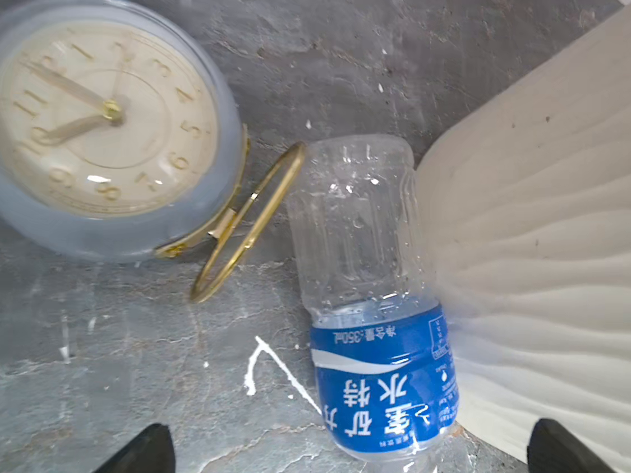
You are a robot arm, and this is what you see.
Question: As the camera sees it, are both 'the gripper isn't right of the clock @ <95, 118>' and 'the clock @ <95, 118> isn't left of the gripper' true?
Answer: no

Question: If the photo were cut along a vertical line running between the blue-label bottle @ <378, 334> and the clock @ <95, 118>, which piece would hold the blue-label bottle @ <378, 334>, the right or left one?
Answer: right

